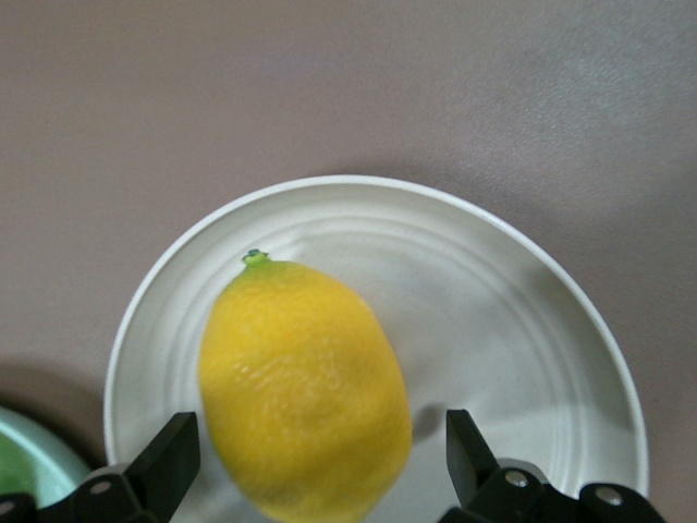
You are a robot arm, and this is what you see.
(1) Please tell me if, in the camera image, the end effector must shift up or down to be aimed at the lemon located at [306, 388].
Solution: up
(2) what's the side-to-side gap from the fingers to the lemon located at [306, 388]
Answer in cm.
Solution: left: 0.2
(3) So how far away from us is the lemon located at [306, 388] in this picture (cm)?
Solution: 11.5
